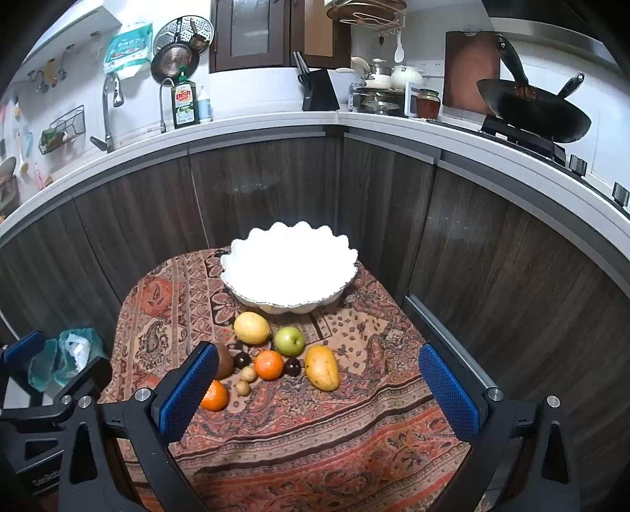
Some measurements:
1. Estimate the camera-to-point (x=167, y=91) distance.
about 68.0 centimetres
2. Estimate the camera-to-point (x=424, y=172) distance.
about 41.4 centimetres
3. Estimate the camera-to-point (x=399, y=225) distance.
about 53.6 centimetres
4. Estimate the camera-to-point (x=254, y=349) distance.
about 39.8 centimetres
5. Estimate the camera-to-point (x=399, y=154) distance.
about 46.1 centimetres
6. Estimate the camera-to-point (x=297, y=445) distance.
about 26.7 centimetres
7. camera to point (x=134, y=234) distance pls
about 57.0 centimetres
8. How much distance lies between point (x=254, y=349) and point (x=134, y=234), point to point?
about 53.7 centimetres
